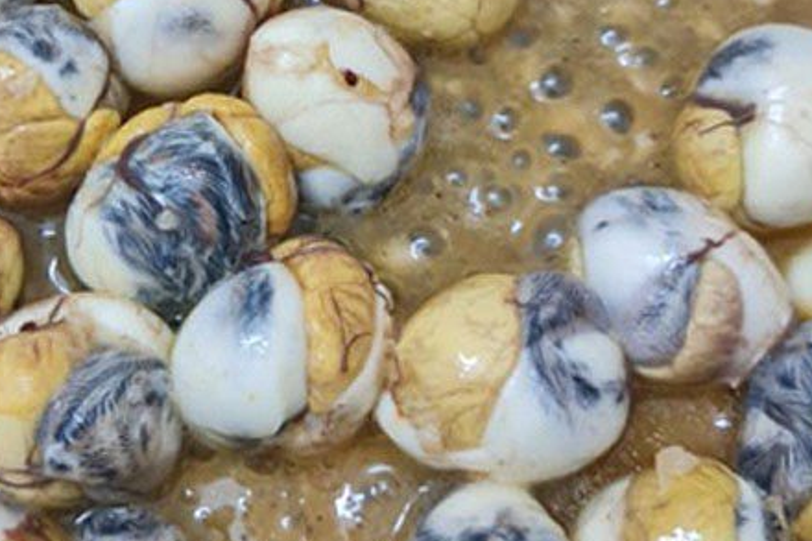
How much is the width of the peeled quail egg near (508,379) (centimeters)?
Close to 2.5 centimeters.
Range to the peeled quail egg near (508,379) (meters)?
Looks like 0.325 meters.
